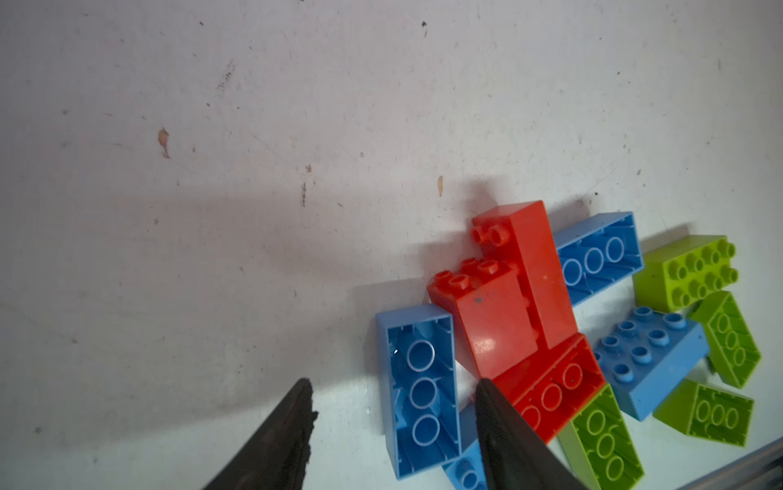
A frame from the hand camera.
Input: If this photo were printed on thin paper and held up to a light, would the red lego at (479, 293) look to the right or left of the blue brick at (656, 346) when seen from the front?
Output: left
Input: If the robot clears objects from right to left in the image, which does it pick first, the red lego at (479, 293) or the blue brick at (656, 346)?
Output: the blue brick
Input: To drag a selection box from the center of the red lego at (479, 293) to the center of the lime green brick at (596, 443) in top-origin pixel coordinates, would the y displacement be negative or positive?
Output: positive
Input: To set a sponge in the opposite half of the image from the lime green brick at (596, 443), should the robot put it in the left or right half?
Output: left
